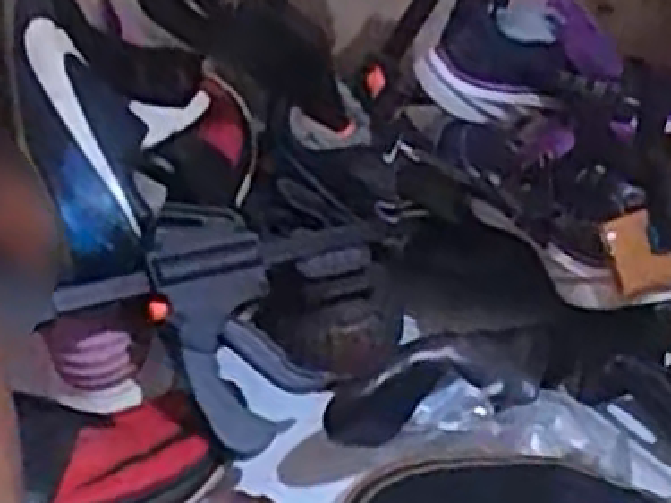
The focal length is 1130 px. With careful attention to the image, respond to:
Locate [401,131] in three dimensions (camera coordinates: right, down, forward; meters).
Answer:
(0.053, -0.094, 0.901)

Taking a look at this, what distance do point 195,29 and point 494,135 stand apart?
9.95 inches

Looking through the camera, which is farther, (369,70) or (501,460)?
(369,70)

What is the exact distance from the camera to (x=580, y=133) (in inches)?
29.85

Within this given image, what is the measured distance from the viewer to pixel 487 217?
81.2 cm

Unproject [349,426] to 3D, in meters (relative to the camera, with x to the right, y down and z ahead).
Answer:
(0.009, 0.113, 0.728)

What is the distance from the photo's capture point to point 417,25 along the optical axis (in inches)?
35.55

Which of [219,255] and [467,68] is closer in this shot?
[219,255]

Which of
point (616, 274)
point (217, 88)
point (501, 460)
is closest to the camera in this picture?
point (501, 460)

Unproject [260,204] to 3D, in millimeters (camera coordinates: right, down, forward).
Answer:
(-56, -35, 894)

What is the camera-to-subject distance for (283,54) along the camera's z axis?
0.91 metres

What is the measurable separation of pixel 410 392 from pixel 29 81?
0.31 metres

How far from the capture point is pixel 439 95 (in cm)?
89.1

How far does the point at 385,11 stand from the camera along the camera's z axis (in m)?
0.97

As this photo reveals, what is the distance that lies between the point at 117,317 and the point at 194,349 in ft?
0.22

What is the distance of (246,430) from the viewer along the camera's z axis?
2.411 feet

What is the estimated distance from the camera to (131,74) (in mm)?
828

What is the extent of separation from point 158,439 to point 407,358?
0.17 meters

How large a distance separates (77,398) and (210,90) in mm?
323

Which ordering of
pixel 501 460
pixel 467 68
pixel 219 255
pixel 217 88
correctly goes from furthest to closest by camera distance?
pixel 217 88
pixel 467 68
pixel 219 255
pixel 501 460

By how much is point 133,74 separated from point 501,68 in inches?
10.61

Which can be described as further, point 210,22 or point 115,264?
point 210,22

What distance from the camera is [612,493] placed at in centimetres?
46.7
